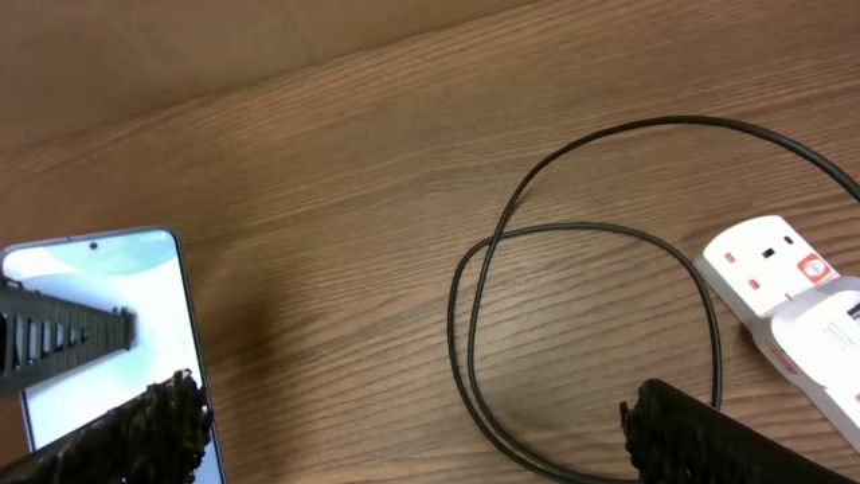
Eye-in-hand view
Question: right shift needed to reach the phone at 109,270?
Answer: No

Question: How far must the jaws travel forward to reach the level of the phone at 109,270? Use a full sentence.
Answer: The forward offset of the phone at 109,270 from the gripper's fingertips along the tool axis is 0.123 metres.

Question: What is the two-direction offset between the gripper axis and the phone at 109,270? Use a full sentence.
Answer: To center the phone at 109,270 on the tool axis, the gripper moves 0.164 metres left and 0.035 metres down.

